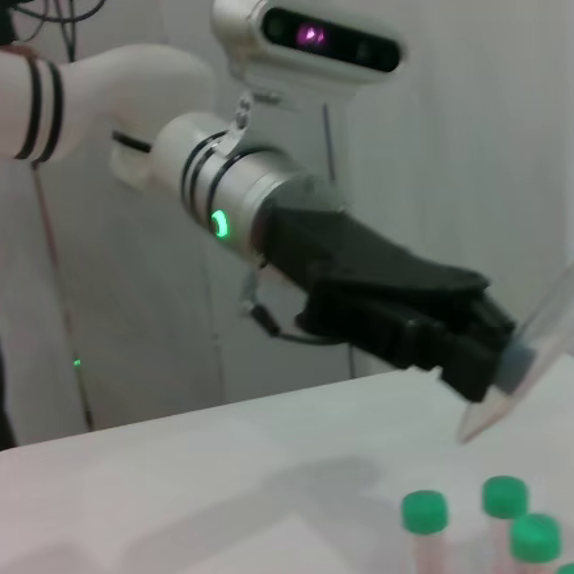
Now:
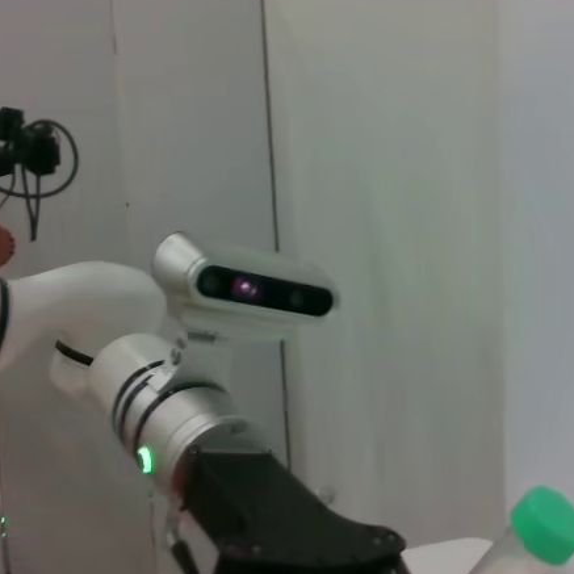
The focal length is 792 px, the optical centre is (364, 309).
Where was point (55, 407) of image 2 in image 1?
[115, 252]
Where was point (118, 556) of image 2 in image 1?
[188, 391]
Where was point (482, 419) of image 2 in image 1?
[539, 241]
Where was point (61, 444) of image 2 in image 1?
[124, 288]
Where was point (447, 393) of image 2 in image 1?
[502, 218]
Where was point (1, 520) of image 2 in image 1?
[76, 360]
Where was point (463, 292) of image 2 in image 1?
[518, 109]
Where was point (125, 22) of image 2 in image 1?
out of view
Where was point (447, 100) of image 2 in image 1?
out of view
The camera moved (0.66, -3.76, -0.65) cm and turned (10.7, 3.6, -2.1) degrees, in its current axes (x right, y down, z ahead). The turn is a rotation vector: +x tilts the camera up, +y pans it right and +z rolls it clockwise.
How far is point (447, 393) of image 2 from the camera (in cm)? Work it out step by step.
Same point in image 1: (502, 218)
Lens distortion: small
Without the rotation = (502, 218) rotated by (-10.7, -3.6, 2.1) degrees = (451, 371)
Shift in y = 371 - 393 = -22 px
Pixels from centre = 371 - 309 = 62 px
Depth = (focal length × move down - pixels from centre × move ahead) / shift = (792 × (-3.76) - 62 × (-0.65)) / (-22) = (-2977.92 - (-40.3)) / (-22) = -2937.62 / (-22) = 133.5 cm
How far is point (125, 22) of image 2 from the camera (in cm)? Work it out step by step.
Same point in image 1: out of view, so can't triangulate
Depth by eye ≈ 191.9 cm
